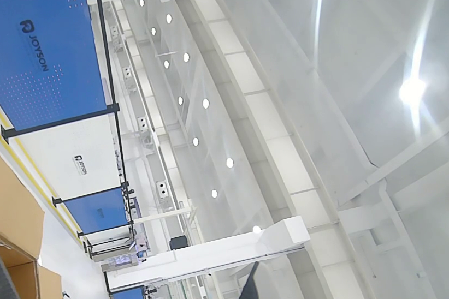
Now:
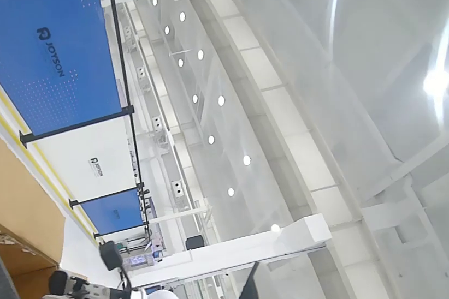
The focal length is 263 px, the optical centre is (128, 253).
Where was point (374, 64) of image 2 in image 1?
[354, 71]
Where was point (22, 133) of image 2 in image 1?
[3, 128]
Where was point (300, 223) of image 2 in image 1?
[280, 225]
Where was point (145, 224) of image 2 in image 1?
[129, 224]
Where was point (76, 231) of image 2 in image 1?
[58, 229]
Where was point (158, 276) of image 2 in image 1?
[142, 276]
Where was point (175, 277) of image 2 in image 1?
[158, 277]
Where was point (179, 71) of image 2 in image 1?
[165, 72]
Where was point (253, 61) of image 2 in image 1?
[237, 65]
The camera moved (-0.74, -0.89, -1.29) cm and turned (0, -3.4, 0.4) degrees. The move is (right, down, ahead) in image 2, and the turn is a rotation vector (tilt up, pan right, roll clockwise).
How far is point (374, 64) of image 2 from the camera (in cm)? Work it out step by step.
In image 1: (354, 71)
Lens distortion: too large to triangulate
Estimated depth ≈ 426.1 cm
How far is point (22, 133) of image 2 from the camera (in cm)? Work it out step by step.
In image 1: (3, 128)
Lens distortion: too large to triangulate
Estimated depth ≈ 248.7 cm
